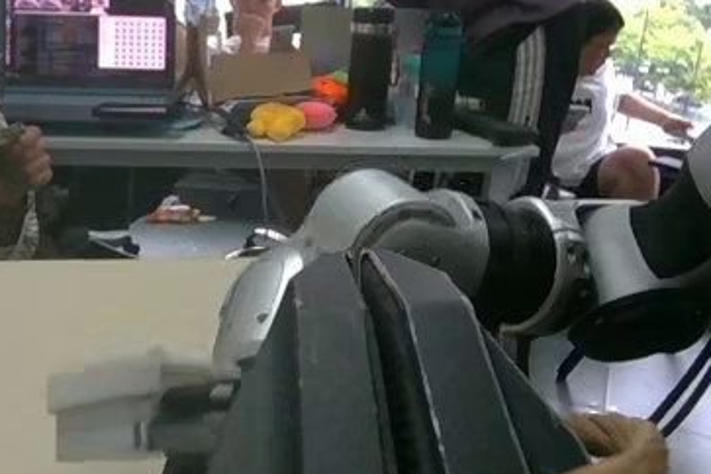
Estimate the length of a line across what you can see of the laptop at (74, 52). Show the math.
Real span ≈ 31.7 cm
Opposite edges: (6, 52), (175, 52)
Span in the image = 175 - 6 = 169 px
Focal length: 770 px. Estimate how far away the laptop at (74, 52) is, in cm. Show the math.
Depth = focal length · real span / span in the image = 770 · 31.7 / 169 = 144.4 cm
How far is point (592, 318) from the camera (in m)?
0.37
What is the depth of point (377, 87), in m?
1.35
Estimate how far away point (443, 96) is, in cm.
129.7
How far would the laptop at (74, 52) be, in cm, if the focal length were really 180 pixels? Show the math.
Depth = focal length · real span / span in the image = 180 · 31.7 / 169 = 33.8 cm
